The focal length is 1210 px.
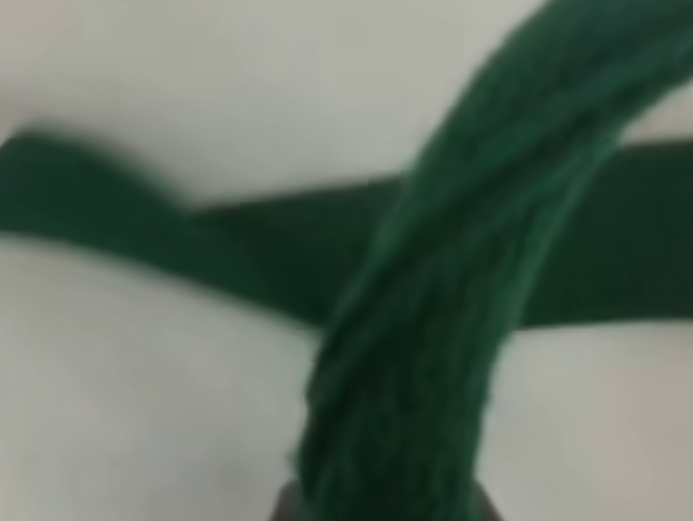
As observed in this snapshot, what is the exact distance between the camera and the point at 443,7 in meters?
0.323

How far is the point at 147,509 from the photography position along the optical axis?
1.086 ft

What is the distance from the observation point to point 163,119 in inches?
12.69

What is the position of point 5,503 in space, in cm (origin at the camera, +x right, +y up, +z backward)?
(-9.2, -6.6, -32.9)

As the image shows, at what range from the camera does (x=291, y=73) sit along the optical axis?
0.323m

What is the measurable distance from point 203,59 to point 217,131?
19 mm

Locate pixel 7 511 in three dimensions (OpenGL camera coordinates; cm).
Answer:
(-9.2, -6.8, -32.9)

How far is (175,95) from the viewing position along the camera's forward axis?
32.2 centimetres

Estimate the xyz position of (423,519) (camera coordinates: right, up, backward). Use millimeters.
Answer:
(6, -21, -96)

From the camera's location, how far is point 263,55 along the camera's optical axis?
323mm

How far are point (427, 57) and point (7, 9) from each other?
0.364 feet

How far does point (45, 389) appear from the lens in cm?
32.8

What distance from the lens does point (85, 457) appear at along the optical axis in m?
0.329

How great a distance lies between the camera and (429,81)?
0.323m
